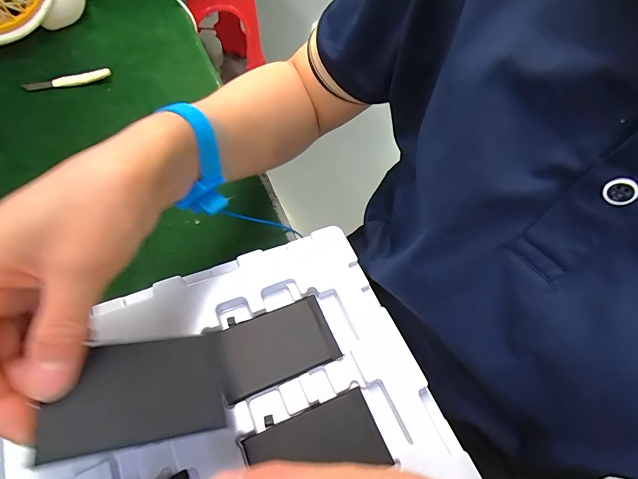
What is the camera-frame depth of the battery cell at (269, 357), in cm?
26.8
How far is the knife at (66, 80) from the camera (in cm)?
43.3
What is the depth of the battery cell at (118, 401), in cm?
18.4
